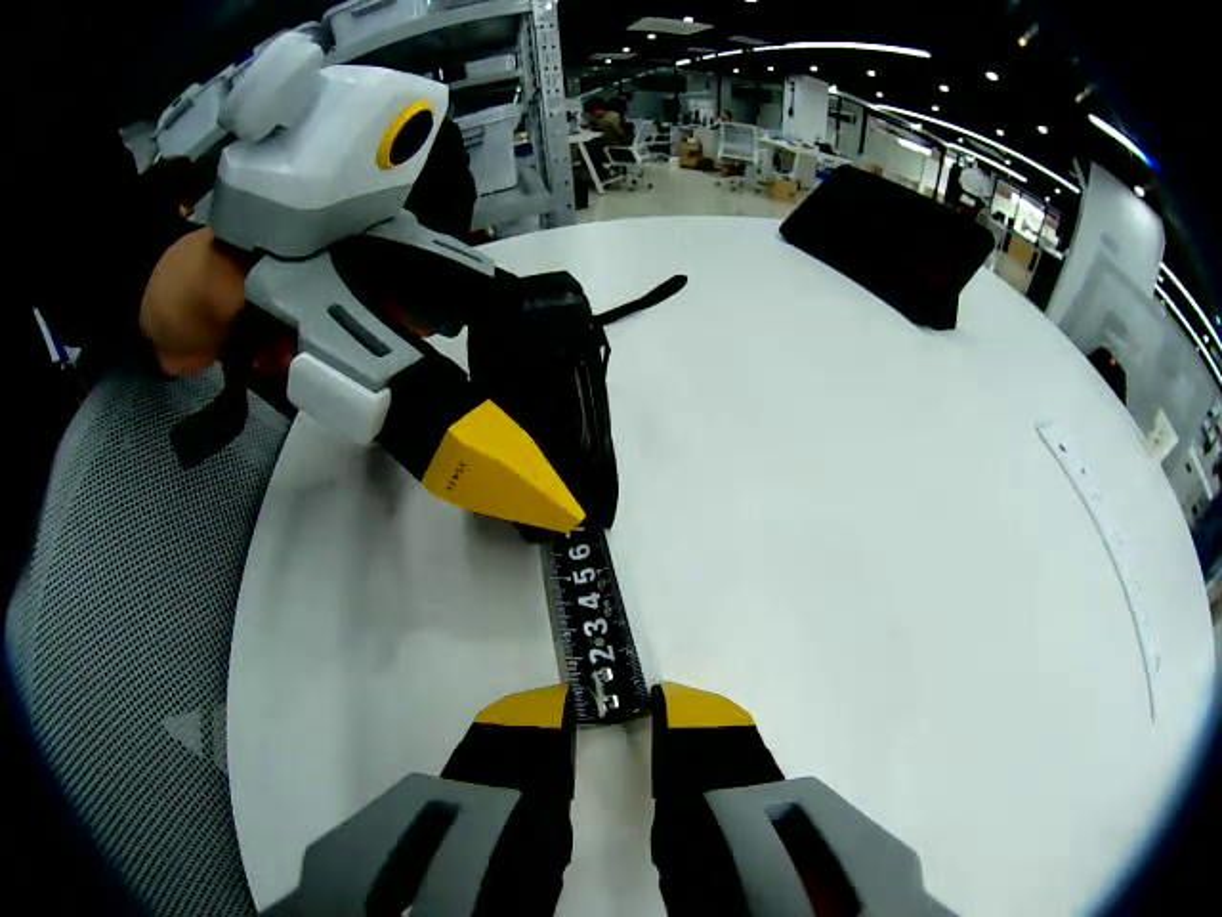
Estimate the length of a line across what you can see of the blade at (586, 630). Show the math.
True size ≈ 2.3 cm
Endpoints: (555, 640), (627, 619)
Size in pixels = √((627 - 555)² + (640 - 619)²) = 75 px
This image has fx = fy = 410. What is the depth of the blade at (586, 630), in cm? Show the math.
Distance from the camera = focal length × true size / size in pixels = 410 × 2.3 / 75 = 12.6 cm
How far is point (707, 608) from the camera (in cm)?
14.4
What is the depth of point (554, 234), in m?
0.44
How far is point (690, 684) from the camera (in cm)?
12.7
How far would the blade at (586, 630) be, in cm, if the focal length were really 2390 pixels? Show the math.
Distance from the camera = focal length × true size / size in pixels = 2390 × 2.3 / 75 = 73.3 cm
